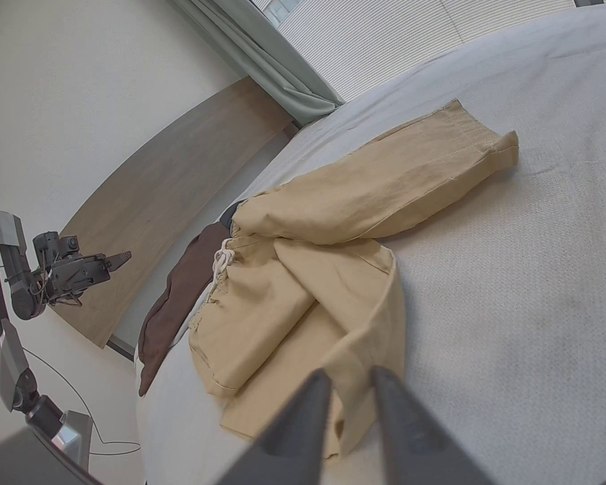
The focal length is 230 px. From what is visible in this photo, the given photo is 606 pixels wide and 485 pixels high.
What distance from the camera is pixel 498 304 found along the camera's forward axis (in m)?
0.088

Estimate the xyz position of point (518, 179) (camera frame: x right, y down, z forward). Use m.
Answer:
(0.149, -0.047, 0.117)

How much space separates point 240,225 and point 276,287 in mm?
185

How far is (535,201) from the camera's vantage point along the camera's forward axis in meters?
0.098

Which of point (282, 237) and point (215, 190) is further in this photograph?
point (215, 190)

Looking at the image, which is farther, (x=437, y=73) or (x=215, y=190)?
(x=215, y=190)

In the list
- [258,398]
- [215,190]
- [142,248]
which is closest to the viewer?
[258,398]

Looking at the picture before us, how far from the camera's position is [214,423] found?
0.193m

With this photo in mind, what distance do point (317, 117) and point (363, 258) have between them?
3.998 feet

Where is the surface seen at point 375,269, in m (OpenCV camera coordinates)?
(0.054, 0.020, 0.169)

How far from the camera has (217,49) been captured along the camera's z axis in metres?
1.141

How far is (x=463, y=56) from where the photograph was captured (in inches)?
16.95

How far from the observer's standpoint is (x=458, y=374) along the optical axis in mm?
84

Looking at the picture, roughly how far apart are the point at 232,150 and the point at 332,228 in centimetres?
110.8

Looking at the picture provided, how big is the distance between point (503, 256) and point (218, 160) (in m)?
1.194

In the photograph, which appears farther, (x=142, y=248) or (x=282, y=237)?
(x=142, y=248)

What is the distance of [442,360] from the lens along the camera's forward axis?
94 millimetres

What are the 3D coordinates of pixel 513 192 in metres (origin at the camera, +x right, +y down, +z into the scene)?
(0.140, -0.036, 0.116)

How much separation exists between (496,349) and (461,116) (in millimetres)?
285

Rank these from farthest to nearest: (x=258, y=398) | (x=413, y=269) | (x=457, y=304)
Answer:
(x=258, y=398) → (x=413, y=269) → (x=457, y=304)

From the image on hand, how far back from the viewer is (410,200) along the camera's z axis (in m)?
0.154

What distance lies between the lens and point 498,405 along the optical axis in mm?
62

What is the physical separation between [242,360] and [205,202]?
97.3 centimetres
